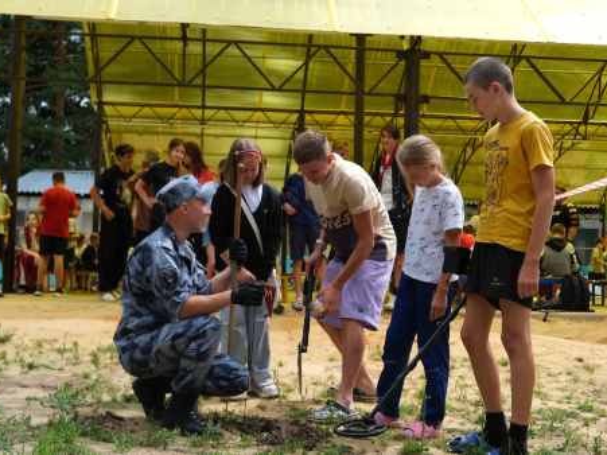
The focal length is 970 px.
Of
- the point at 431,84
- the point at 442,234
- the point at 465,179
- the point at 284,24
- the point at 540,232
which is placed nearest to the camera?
the point at 540,232

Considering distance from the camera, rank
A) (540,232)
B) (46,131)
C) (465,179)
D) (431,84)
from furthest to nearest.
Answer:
1. (46,131)
2. (465,179)
3. (431,84)
4. (540,232)

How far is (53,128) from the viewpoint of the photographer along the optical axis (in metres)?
36.5

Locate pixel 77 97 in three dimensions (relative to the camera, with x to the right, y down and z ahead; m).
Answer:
(-9.87, -5.67, 42.31)

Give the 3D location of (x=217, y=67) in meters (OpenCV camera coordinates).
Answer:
(-1.64, -3.03, 18.43)

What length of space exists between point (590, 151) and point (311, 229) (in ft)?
56.1

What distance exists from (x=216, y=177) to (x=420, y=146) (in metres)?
3.22

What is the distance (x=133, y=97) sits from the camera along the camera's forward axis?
19.9 meters

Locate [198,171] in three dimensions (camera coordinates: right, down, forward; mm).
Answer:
(-743, -395, 6861)

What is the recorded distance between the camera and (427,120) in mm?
22651

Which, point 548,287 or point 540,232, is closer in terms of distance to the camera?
point 540,232

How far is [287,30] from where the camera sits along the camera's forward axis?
432 inches

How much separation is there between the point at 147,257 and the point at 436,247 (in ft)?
4.46

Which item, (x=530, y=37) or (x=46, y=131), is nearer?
(x=530, y=37)

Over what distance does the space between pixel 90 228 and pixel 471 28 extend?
18.0 meters

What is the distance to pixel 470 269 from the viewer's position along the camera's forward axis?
13.1 feet

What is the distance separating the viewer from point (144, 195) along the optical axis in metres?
8.37

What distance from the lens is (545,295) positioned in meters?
13.5

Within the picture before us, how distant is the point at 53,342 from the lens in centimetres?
743

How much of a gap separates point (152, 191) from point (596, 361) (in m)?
3.89

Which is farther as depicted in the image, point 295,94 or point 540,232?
point 295,94

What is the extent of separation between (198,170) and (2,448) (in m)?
3.35

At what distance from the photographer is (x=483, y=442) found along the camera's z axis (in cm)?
431
